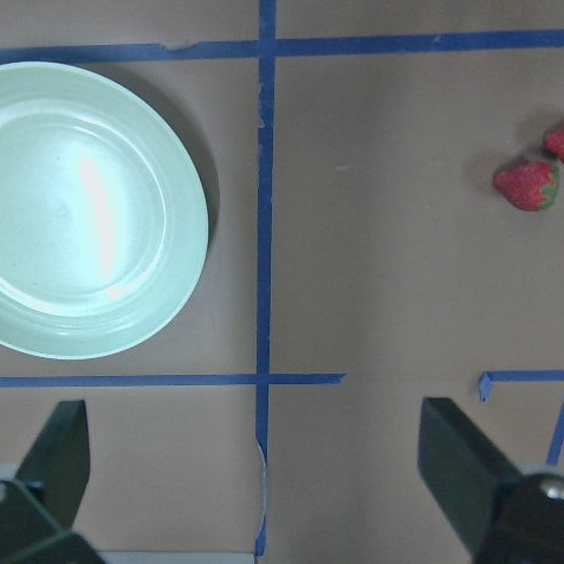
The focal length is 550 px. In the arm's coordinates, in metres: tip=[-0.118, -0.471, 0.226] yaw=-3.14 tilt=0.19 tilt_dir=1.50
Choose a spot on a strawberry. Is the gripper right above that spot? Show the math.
Strawberry: pixel (527, 185)
Going straight down, the gripper lands at: (241, 203)
Error right in the picture ≈ 0.172 m
Error up in the picture ≈ 0.016 m
Picture right, in the arm's axes = (cos(yaw), sin(yaw)) = (cos(-3.14), sin(-3.14)) = (-1.000, -0.002)
Picture up, in the arm's axes = (-sin(yaw), cos(yaw)) = (0.002, -1.000)
Move = error right · picture right + error up · picture up = 0.172 · (-1.000, -0.002) + 0.016 · (0.002, -1.000) = (-0.172, -0.016) m
Goal = tip + move = (-0.118, -0.471) + (-0.172, -0.016) = (-0.290, -0.487) m
Distance to move = √((-0.172)² + (-0.016)²) = 0.173 m
Lined up (within 0.02 m)? 0.173 ≥ 0.02, so no
